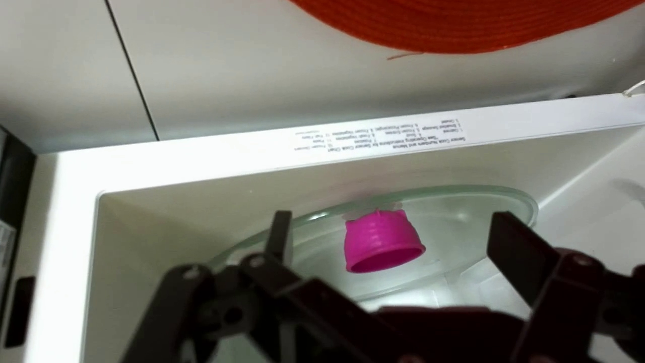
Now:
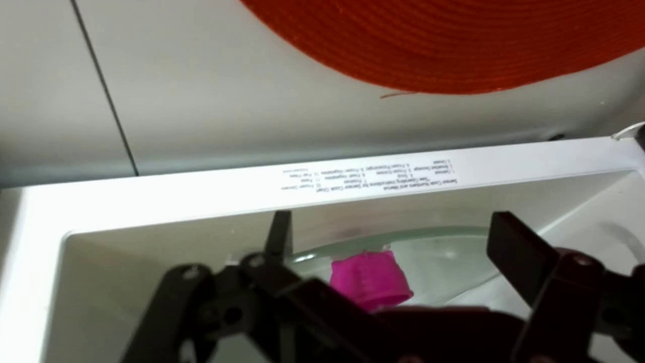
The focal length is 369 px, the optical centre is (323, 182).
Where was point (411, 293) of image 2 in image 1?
[423, 248]
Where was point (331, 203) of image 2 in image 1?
[342, 162]
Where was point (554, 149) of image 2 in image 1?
[563, 107]
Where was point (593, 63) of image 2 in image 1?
[601, 16]
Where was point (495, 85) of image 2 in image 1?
[501, 43]
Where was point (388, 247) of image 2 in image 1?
[400, 205]
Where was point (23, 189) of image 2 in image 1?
[58, 154]
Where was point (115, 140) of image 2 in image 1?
[137, 109]
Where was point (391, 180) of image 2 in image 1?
[400, 139]
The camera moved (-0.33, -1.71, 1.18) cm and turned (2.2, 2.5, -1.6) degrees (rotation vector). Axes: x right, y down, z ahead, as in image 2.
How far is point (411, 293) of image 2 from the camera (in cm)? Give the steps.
In image 1: (423, 248)
Lens distortion: small
Corrected for the turn = (423, 248) rotated by (-2.2, -2.5, 1.6) degrees = (405, 264)
Disparity in y = 264 - 293 = -29 px
Pixels from centre = 264 - 182 = 82 px
Depth = (focal length * move down - pixels from centre * move ahead) / disparity = (369 * (-1.71) - 82 * 1.18) / (-29) = (-630.99 - 96.76) / (-29) = -727.75 / (-29) = 25.1 cm
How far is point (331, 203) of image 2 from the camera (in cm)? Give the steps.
In image 1: (342, 162)
Lens distortion: small
Corrected for the turn = (342, 162) rotated by (-2.2, -2.5, 1.6) degrees = (326, 177)
Disparity in y = 177 - 203 = -26 px
Pixels from centre = 177 - 182 = -5 px
Depth = (focal length * move down - pixels from centre * move ahead) / disparity = (369 * (-1.71) - (-5) * 1.18) / (-26) = (-630.99 - (-5.9)) / (-26) = -625.09 / (-26) = 24.0 cm
